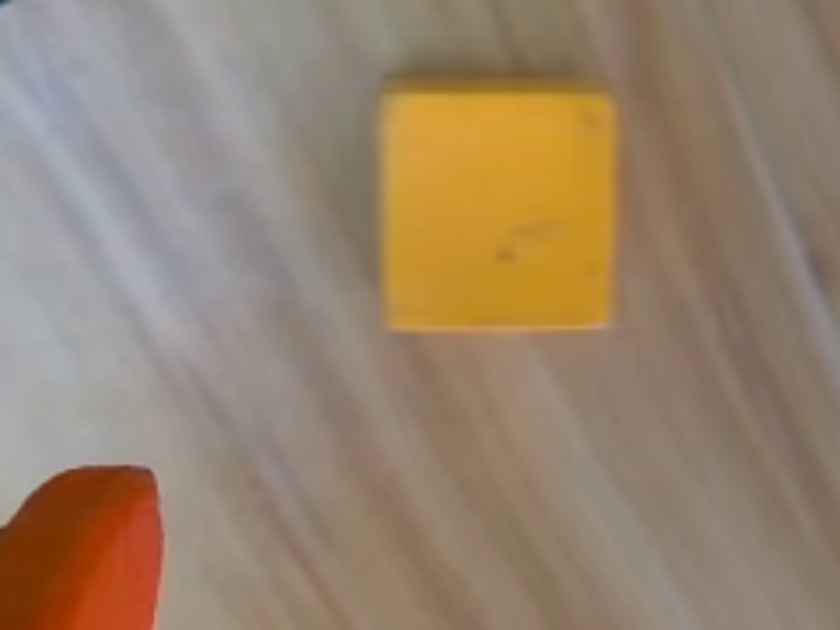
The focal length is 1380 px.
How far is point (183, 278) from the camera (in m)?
0.270
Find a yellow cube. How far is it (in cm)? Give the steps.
Position in the image: (498, 169)
Endpoints: (498, 85), (498, 327)
Apparent size = 327 − 85 = 242 px
Actual size ≈ 4.0 cm
Distance = focal length × actual size ÷ apparent size = 1380 × 4.0 ÷ 242 = 22.8 cm
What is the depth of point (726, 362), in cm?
28.4
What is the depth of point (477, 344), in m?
0.278
